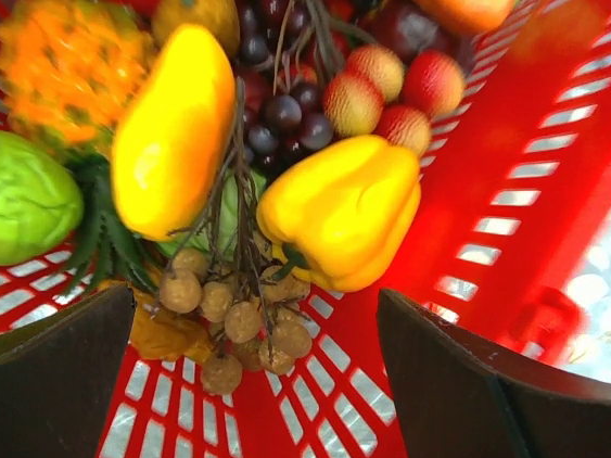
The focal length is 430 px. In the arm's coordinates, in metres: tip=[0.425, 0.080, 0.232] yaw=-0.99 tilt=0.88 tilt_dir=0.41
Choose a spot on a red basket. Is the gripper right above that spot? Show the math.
Red basket: pixel (522, 166)
Going straight down, the gripper lands at: (225, 272)
Gap right in the picture ~ 0.133 m
Gap up in the picture ~ 0.057 m
Picture right, in the arm's axes = (cos(yaw), sin(yaw)) = (cos(-0.99), sin(-0.99)) = (0.549, -0.836)
Picture up, in the arm's axes = (-sin(yaw), cos(yaw)) = (0.836, 0.549)
Move = gap right * picture right + gap up * picture up = 0.133 * (0.549, -0.836) + 0.057 * (0.836, 0.549) = (0.121, -0.080) m
Target = tip + move = (0.425, 0.080) + (0.121, -0.080) = (0.546, 0.000) m
Length of the move = sqrt(0.121**2 + (-0.080)**2) = 0.145 m
Lined up (within 0.02 m)? 0.145 >= 0.02, so no
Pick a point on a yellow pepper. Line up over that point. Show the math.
Yellow pepper: pixel (335, 215)
Going straight down, the gripper lands at: (225, 272)
Gap right in the picture ~ 0.050 m
Gap up in the picture ~ 0.033 m
Picture right, in the arm's axes = (cos(yaw), sin(yaw)) = (cos(-0.99), sin(-0.99)) = (0.549, -0.836)
Picture up, in the arm's axes = (-sin(yaw), cos(yaw)) = (0.836, 0.549)
Move = gap right * picture right + gap up * picture up = 0.050 * (0.549, -0.836) + 0.033 * (0.836, 0.549) = (0.055, -0.024) m
Target = tip + move = (0.425, 0.080) + (0.055, -0.024) = (0.480, 0.056) m
Length of the move = sqrt(0.055**2 + (-0.024)**2) = 0.060 m
Lined up before moving (within 0.02 m)? 0.060 >= 0.02, so no
